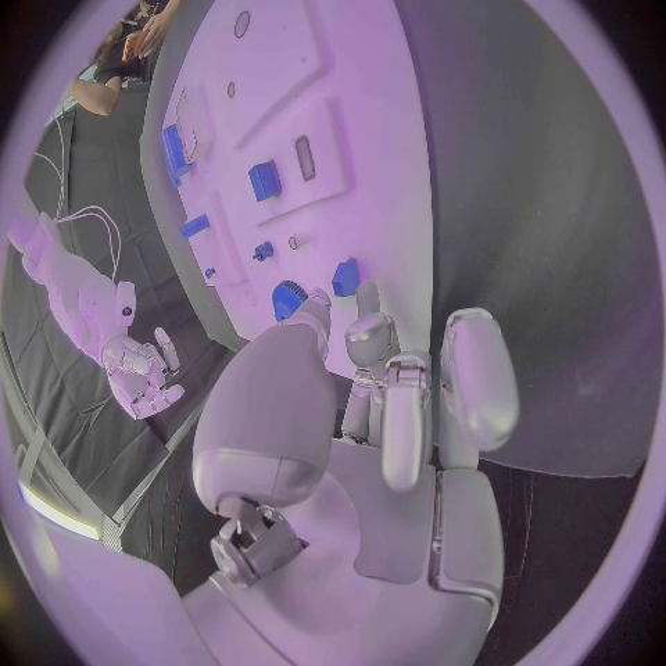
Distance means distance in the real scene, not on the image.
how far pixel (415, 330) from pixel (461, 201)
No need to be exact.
Approximately 3 in
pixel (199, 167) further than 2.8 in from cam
Yes
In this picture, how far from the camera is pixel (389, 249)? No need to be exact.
Approximately 5 in
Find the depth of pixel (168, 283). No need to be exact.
Approximately 31 in
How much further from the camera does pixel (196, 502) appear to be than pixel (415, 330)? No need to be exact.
Approximately 18 in
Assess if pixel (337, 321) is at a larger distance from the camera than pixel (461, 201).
Yes
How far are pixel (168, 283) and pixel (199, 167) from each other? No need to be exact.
Approximately 39 in
